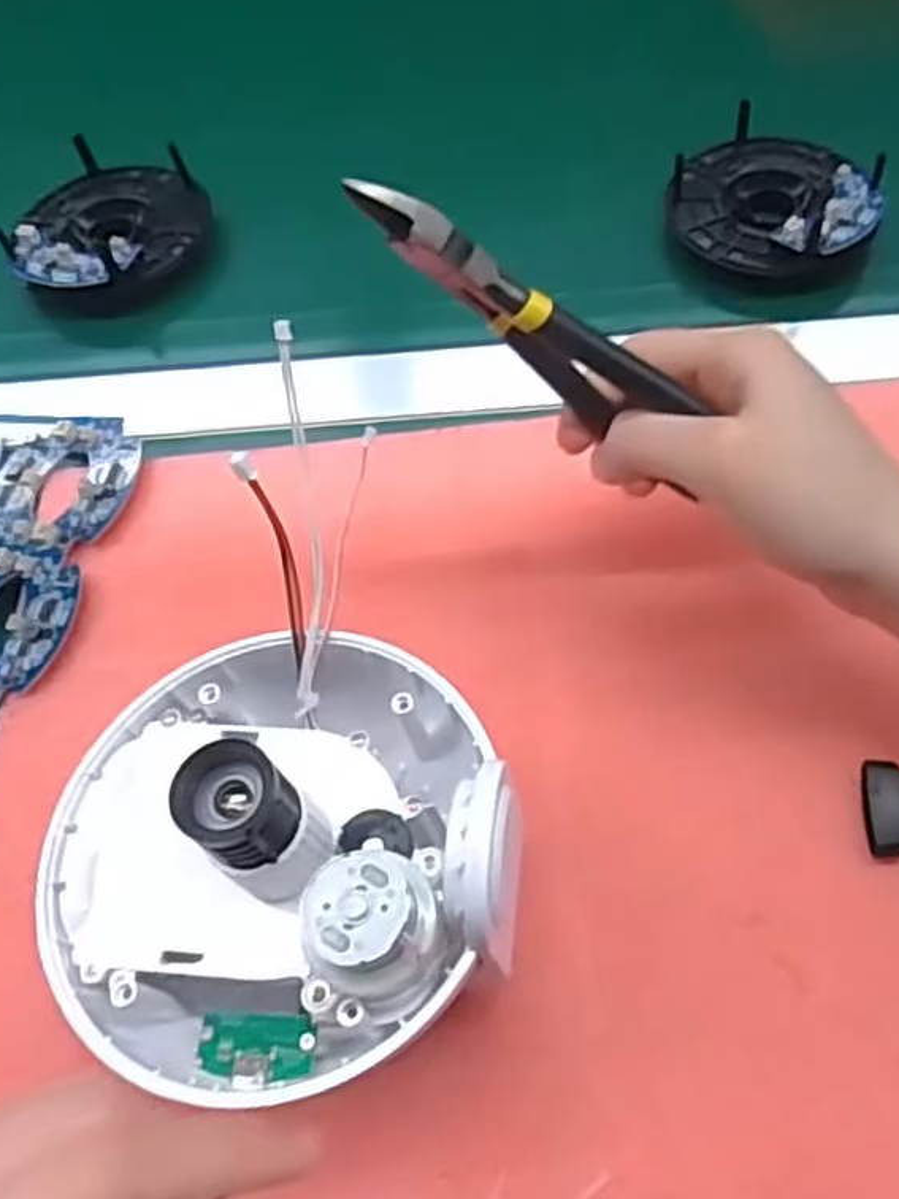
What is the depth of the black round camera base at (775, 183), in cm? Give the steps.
Edges: (673, 162), (871, 241)
True span ≈ 10.8 cm
Apparent span = sqrt((871 - 673)^2 + (241 - 162)^2) = 213 px
Focal length ≈ 940 px
Distance = focal length * true span / apparent span = 940 * 10.8 / 213 = 47.7 cm
